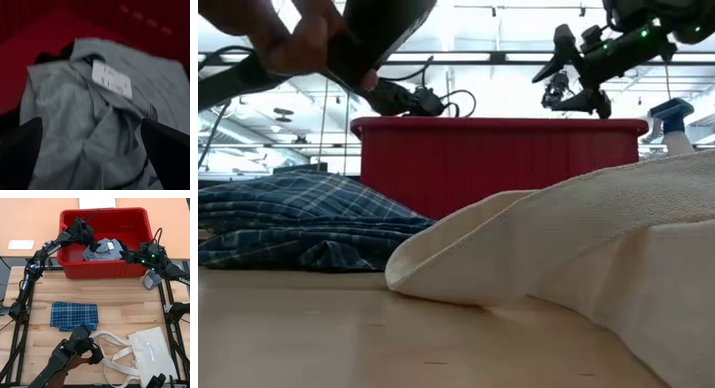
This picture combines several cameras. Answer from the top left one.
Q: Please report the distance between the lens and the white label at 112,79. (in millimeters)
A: 186 millimeters
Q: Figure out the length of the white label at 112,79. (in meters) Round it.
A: 0.05 meters
